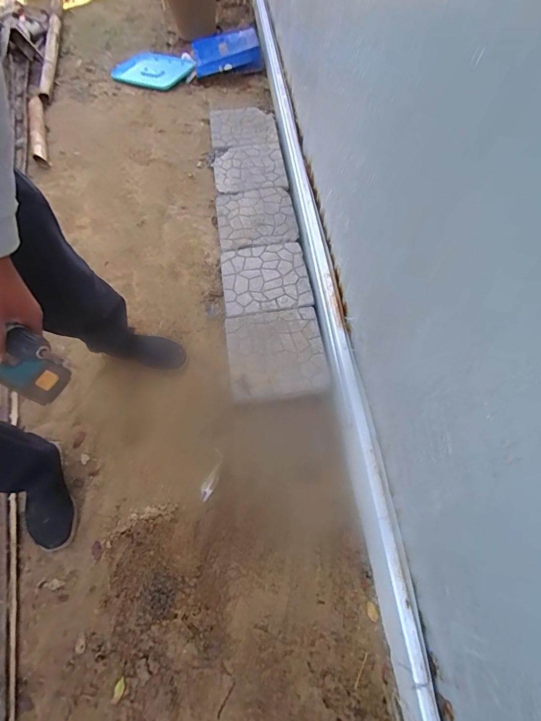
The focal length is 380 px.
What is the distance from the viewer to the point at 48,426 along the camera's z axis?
43.92 inches

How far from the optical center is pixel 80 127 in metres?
1.913

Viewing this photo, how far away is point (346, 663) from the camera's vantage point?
0.843m

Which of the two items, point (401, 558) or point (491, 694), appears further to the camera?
point (401, 558)

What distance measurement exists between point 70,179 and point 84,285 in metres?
1.265

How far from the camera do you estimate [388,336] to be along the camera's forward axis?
4.419ft

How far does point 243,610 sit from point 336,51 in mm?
1717

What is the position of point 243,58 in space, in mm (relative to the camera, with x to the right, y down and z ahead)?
(-162, -1791, 2226)

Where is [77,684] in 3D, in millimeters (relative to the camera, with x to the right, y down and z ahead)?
(-426, 715, 849)

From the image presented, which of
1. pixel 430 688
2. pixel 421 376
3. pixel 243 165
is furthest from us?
pixel 243 165

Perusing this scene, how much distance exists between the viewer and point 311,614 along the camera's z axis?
0.895m

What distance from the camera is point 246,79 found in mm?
2218

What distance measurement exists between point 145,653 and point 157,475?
1.295 feet

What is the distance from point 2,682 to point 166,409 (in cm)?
67.6

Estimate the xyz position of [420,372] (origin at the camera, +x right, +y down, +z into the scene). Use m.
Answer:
(0.517, 0.042, 1.296)

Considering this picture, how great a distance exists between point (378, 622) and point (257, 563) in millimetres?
306

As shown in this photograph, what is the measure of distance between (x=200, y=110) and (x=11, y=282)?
1.937 metres

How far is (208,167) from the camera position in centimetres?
172.6

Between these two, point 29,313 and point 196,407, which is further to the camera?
point 196,407

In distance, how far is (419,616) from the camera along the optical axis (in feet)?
2.526

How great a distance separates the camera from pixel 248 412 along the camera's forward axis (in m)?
1.131

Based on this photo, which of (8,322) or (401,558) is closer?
(8,322)

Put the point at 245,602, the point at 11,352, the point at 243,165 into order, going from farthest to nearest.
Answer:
1. the point at 243,165
2. the point at 245,602
3. the point at 11,352
